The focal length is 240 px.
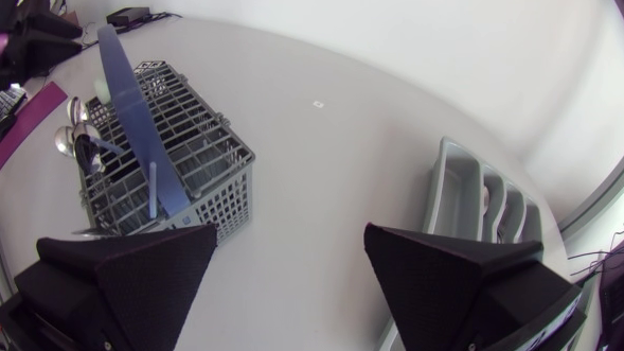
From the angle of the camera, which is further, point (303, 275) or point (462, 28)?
point (462, 28)

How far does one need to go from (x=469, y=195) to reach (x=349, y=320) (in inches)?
10.66

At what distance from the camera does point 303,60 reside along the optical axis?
55.2 centimetres

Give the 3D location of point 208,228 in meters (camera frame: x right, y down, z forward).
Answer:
(-0.042, 0.022, 0.091)

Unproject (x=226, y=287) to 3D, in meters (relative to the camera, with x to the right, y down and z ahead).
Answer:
(-0.091, 0.123, 0.230)

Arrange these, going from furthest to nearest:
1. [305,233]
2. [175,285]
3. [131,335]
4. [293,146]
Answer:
1. [293,146]
2. [305,233]
3. [175,285]
4. [131,335]

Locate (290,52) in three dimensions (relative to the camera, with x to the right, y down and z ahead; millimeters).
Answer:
(-51, -321, 572)

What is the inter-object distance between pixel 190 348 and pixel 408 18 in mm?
743

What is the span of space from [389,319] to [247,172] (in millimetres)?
230

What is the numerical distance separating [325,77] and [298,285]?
1.431ft

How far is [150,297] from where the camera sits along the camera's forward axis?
0.049m

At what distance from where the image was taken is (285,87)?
1.521 ft

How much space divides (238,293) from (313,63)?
20.61 inches

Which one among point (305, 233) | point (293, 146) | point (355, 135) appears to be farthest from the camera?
point (355, 135)

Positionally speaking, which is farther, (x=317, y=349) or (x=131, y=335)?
(x=317, y=349)

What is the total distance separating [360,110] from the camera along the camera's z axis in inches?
18.12

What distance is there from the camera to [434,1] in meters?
0.412

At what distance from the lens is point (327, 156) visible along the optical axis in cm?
37.0

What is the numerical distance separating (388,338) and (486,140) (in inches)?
22.38

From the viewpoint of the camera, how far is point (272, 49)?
1.865 ft

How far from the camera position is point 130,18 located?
0.599 meters

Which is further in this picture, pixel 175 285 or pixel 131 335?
pixel 175 285

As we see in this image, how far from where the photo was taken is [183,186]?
0.161 meters
